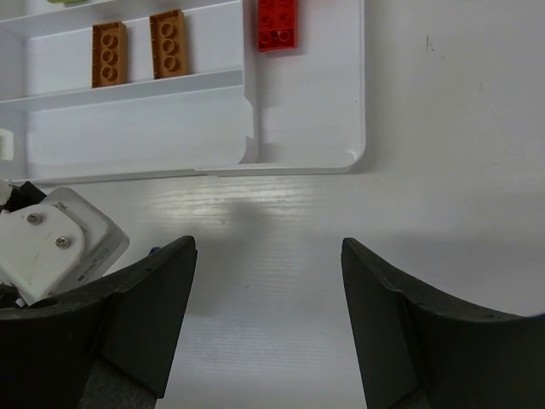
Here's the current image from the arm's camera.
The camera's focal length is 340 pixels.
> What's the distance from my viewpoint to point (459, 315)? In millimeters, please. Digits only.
65
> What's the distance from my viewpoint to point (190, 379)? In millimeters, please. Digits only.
313
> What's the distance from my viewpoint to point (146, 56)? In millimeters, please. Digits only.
325
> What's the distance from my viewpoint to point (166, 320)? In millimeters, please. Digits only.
114
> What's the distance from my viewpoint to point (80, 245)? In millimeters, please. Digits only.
150
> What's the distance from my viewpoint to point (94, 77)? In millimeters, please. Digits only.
322
